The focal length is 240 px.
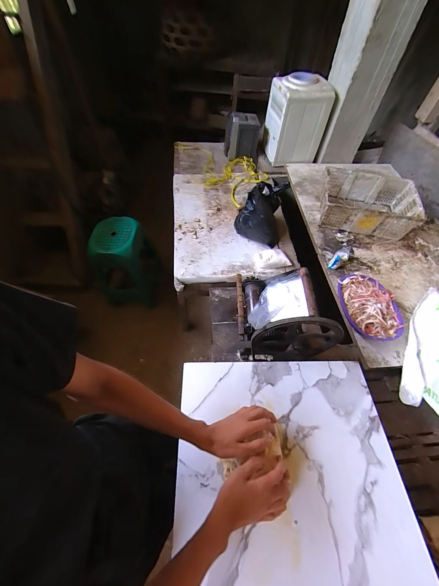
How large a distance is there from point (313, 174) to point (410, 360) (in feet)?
4.353

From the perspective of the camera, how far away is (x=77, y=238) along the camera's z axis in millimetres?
1547

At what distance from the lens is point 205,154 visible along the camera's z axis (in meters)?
1.822

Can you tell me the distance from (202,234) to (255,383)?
86.9 centimetres

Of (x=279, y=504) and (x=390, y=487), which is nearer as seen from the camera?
(x=279, y=504)

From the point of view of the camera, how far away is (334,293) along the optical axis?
3.547 feet

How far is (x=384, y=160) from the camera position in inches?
71.17

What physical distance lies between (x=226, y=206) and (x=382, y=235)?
0.879 meters

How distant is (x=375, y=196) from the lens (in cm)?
144.9

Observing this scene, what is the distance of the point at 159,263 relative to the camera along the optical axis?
5.791 ft

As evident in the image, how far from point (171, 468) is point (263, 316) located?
413mm

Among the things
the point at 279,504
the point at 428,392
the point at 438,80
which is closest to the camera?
the point at 279,504

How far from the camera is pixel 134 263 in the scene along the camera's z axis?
159.4 cm

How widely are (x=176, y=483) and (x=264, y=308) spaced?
468mm

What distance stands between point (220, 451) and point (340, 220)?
4.054 ft

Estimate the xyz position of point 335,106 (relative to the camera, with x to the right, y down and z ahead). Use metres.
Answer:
(0.718, -1.153, 1.489)

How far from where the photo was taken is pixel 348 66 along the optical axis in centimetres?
136.1

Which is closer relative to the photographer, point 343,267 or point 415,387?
point 415,387

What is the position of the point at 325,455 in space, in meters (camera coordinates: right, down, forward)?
(0.244, 0.372, 0.554)

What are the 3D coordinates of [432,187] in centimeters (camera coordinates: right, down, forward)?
(129.6, -64.2, 147.0)

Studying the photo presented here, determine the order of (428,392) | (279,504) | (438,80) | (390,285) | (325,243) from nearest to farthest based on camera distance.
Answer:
(279,504)
(428,392)
(390,285)
(325,243)
(438,80)

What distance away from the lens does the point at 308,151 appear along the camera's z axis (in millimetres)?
1662

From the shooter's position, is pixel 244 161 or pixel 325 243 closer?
pixel 325 243
